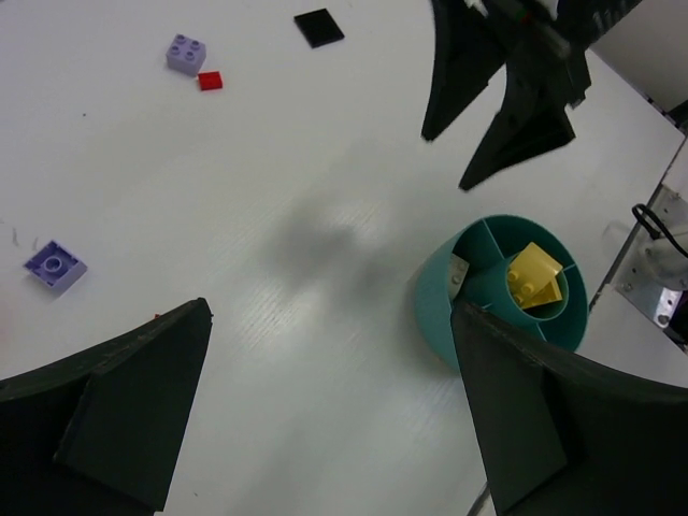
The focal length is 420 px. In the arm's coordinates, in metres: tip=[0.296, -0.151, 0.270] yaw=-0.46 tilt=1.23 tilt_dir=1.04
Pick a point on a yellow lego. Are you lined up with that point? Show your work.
Yellow lego: at (534, 276)
Going straight down, the gripper lands at: (280, 374)
Error right in the picture ≈ 0.195 m
Error up in the picture ≈ 0.070 m
Picture right, in the arm's axes = (cos(yaw), sin(yaw)) = (cos(-0.46), sin(-0.46)) = (0.896, -0.444)
Picture up, in the arm's axes = (-sin(yaw), cos(yaw)) = (0.444, 0.896)
Move = error right × picture right + error up × picture up = 0.195 × (0.896, -0.444) + 0.070 × (0.444, 0.896) = (0.206, -0.024) m
Goal = tip + move = (0.296, -0.151) + (0.206, -0.024) = (0.502, -0.175) m
Length of the move = √(0.206² + (-0.024)²) = 0.207 m
Lined up (within 0.02 m)? 0.207 ≥ 0.02, so no
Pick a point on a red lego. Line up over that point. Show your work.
Red lego: at (210, 81)
Going straight down, the gripper lands at: (280, 374)
Error right in the picture ≈ -0.094 m
Error up in the picture ≈ 0.308 m
Picture right, in the arm's axes = (cos(yaw), sin(yaw)) = (cos(-0.46), sin(-0.46)) = (0.896, -0.444)
Picture up, in the arm's axes = (-sin(yaw), cos(yaw)) = (0.444, 0.896)
Move = error right × picture right + error up × picture up = -0.094 × (0.896, -0.444) + 0.308 × (0.444, 0.896) = (0.053, 0.318) m
Goal = tip + move = (0.296, -0.151) + (0.053, 0.318) = (0.349, 0.167) m
Length of the move = √(0.053² + 0.318²) = 0.322 m
Lined up before the move (within 0.02 m)? 0.322 ≥ 0.02, so no
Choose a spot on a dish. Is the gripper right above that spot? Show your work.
Dish: at (435, 314)
Going straight down, the gripper lands at: (280, 374)
Error right in the picture ≈ 0.132 m
Error up in the picture ≈ 0.050 m
Picture right, in the arm's axes = (cos(yaw), sin(yaw)) = (cos(-0.46), sin(-0.46)) = (0.896, -0.444)
Picture up, in the arm's axes = (-sin(yaw), cos(yaw)) = (0.444, 0.896)
Move = error right × picture right + error up × picture up = 0.132 × (0.896, -0.444) + 0.050 × (0.444, 0.896) = (0.140, -0.014) m
Goal = tip + move = (0.296, -0.151) + (0.140, -0.014) = (0.436, -0.165) m
Length of the move = √(0.140² + (-0.014)²) = 0.141 m
Lined up (within 0.02 m)? 0.141 ≥ 0.02, so no
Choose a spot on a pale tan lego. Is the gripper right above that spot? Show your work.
Pale tan lego: at (459, 271)
Going straight down, the gripper lands at: (280, 374)
Error right in the picture ≈ 0.170 m
Error up in the picture ≈ 0.099 m
Picture right, in the arm's axes = (cos(yaw), sin(yaw)) = (cos(-0.46), sin(-0.46)) = (0.896, -0.444)
Picture up, in the arm's axes = (-sin(yaw), cos(yaw)) = (0.444, 0.896)
Move = error right × picture right + error up × picture up = 0.170 × (0.896, -0.444) + 0.099 × (0.444, 0.896) = (0.196, 0.013) m
Goal = tip + move = (0.296, -0.151) + (0.196, 0.013) = (0.492, -0.138) m
Length of the move = √(0.196² + 0.013²) = 0.196 m
Lined up (within 0.02 m)? 0.196 ≥ 0.02, so no
